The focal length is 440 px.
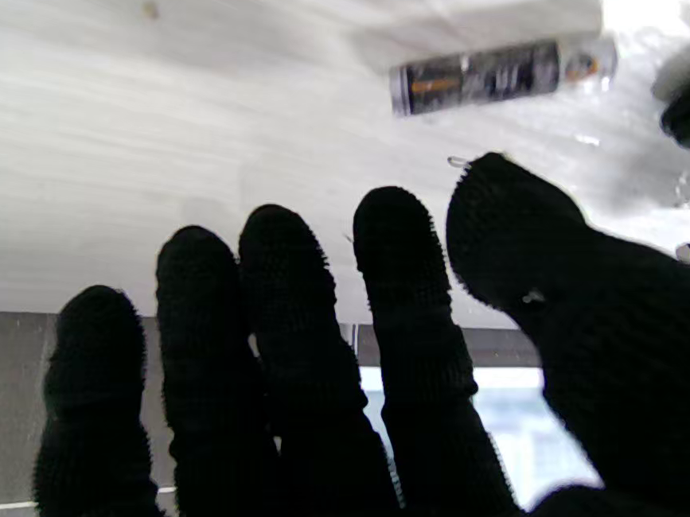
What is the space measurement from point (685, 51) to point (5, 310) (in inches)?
16.55

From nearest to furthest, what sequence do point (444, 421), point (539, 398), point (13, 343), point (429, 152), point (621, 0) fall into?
point (621, 0) < point (444, 421) < point (429, 152) < point (13, 343) < point (539, 398)

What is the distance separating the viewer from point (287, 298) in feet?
0.31

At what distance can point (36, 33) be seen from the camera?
0.267 ft

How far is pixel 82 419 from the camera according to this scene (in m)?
0.10

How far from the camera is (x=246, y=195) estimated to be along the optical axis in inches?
5.95

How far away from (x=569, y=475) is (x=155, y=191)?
2.130 feet

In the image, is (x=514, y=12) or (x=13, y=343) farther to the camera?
(x=13, y=343)

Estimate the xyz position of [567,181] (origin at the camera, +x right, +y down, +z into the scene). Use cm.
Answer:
(7.7, -2.7, 14.9)

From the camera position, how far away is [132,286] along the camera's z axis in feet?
0.91

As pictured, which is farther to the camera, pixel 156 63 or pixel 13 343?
pixel 13 343

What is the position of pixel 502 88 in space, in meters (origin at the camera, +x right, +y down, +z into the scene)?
(0.034, -0.037, 0.093)

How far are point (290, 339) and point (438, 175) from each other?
0.258 feet

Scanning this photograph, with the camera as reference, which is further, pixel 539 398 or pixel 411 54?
pixel 539 398

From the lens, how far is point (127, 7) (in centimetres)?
7.6

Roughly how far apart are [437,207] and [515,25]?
0.09 meters

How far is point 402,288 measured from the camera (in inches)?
3.79

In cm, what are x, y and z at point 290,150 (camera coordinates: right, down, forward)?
(-1.5, -3.0, 12.4)

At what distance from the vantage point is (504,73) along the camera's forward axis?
90mm

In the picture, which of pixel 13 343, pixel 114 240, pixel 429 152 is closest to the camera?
pixel 429 152

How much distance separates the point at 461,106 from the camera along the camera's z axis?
10.2cm

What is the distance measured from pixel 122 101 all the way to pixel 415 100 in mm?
67
